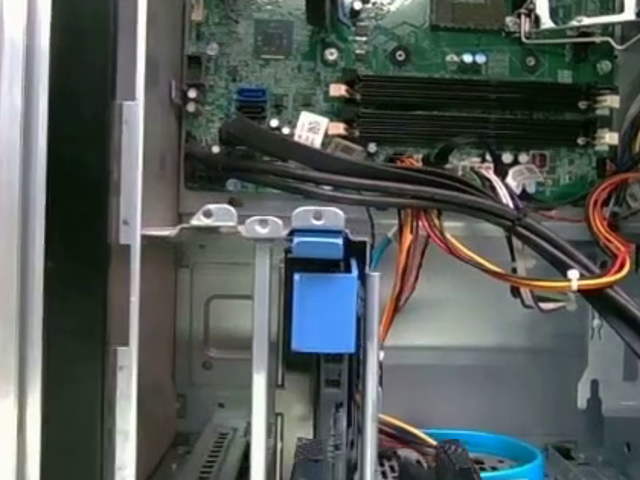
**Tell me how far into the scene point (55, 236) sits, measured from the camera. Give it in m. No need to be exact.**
roughly 0.18m

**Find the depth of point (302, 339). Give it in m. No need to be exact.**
roughly 0.20m

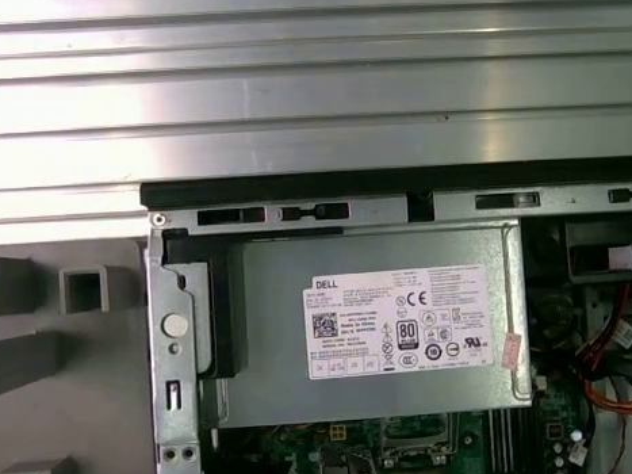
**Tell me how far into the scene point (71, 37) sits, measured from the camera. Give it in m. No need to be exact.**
roughly 0.39m

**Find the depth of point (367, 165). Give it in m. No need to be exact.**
roughly 0.39m

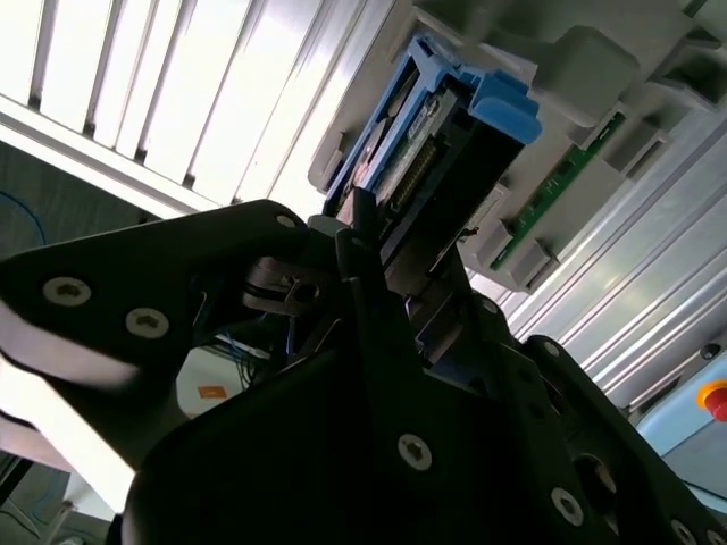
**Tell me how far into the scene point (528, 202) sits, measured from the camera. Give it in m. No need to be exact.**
roughly 0.34m

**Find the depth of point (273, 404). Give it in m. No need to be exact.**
roughly 0.07m

